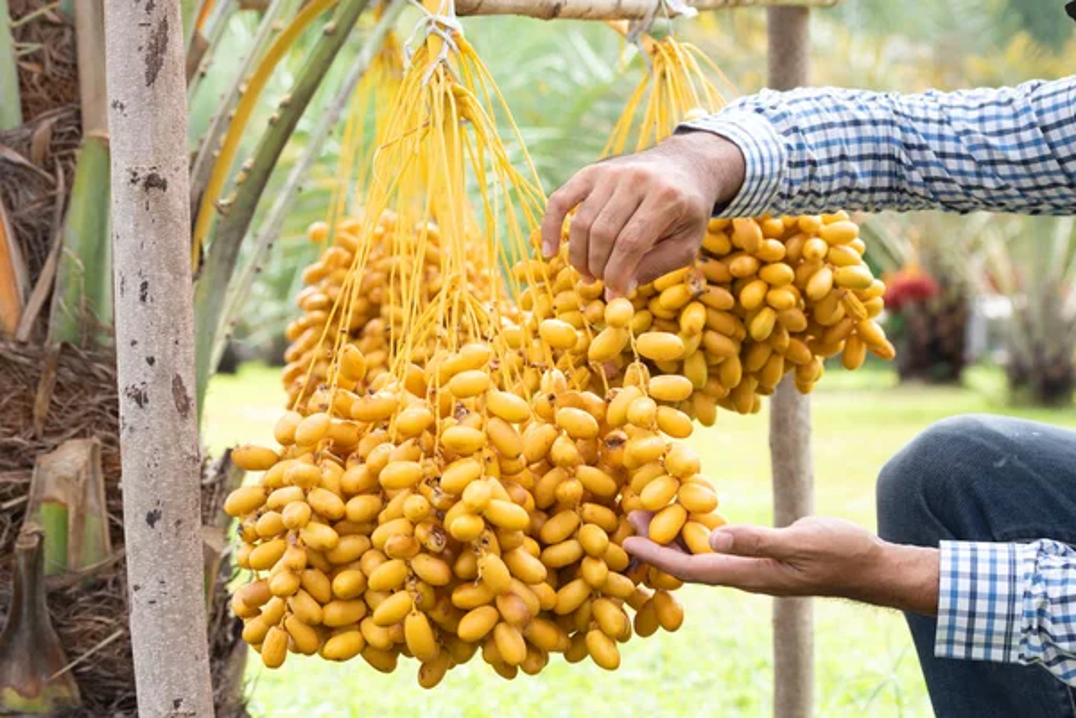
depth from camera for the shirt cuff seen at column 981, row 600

143.0cm

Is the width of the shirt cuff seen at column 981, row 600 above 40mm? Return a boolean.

true

